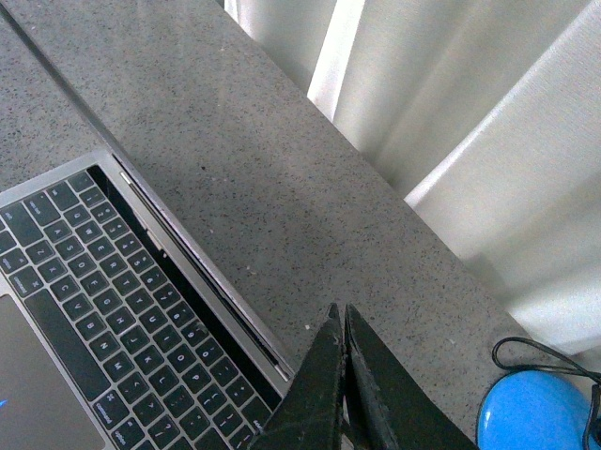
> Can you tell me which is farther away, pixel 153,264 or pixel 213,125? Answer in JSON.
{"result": "pixel 213,125"}
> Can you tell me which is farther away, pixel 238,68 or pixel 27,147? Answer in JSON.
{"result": "pixel 238,68"}
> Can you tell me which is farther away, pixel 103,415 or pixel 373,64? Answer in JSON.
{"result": "pixel 373,64"}
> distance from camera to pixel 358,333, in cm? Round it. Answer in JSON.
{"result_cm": 8}
